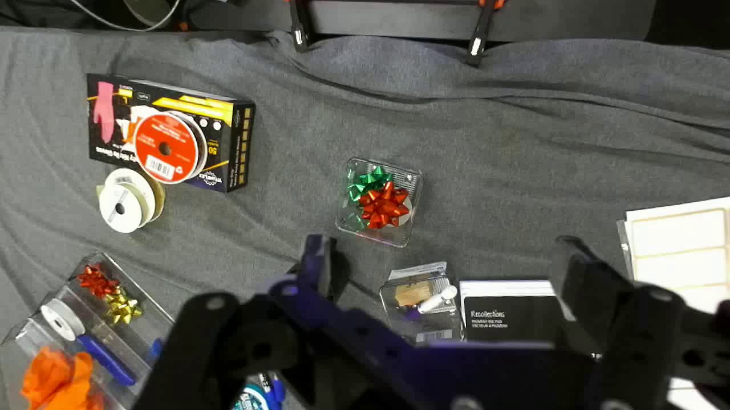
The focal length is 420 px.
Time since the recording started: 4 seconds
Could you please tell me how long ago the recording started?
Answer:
The recording started 4 seconds ago.
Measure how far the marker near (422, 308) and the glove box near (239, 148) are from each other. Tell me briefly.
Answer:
14.0 inches or so.
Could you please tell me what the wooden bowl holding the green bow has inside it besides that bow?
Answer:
The green bow is actually in a clear plastic container rather than a wooden bowl, and a red bow is in there with it.
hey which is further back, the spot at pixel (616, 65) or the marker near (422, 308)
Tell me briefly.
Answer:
Looks like the marker near (422, 308).
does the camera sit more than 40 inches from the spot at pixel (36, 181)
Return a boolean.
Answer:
False
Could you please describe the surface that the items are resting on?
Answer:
The items are resting on a wrinkled grey cloth.
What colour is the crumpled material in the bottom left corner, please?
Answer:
The crumpled material in the bottom left corner is orange.
